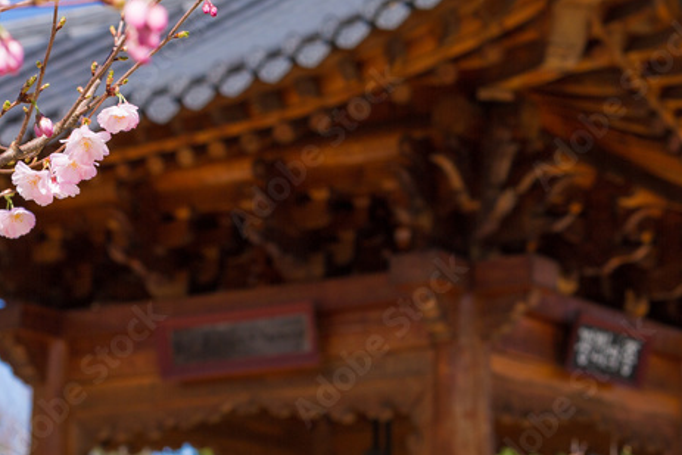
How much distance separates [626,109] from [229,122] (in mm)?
1289

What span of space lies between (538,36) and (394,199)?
3.35 ft

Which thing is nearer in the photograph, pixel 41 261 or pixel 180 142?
pixel 180 142

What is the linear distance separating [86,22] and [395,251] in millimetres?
2871

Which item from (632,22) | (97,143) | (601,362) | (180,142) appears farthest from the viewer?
(601,362)

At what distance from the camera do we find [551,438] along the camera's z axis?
20.4 feet

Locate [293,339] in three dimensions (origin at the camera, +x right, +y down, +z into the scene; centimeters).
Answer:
(-17, 42, 495)

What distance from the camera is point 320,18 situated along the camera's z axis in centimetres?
460

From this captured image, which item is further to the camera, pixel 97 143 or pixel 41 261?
pixel 41 261

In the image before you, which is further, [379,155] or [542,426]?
[542,426]

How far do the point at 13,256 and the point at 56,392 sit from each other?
587 millimetres

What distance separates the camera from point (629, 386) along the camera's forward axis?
545cm

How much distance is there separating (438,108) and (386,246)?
919 millimetres

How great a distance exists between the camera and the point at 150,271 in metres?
5.18

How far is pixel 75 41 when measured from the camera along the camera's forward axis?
621cm

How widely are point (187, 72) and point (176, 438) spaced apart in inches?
107

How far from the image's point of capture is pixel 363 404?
4825mm

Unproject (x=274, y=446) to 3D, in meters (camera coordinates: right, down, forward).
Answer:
(-0.36, 1.20, 7.28)

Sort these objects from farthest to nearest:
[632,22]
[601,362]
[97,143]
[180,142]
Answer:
[601,362] → [180,142] → [632,22] → [97,143]

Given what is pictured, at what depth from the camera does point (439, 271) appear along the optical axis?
4.46 meters

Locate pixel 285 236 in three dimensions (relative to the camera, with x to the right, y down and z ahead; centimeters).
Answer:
(-21, 3, 489)

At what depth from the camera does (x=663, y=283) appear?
5.62 meters

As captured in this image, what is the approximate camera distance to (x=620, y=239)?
518cm
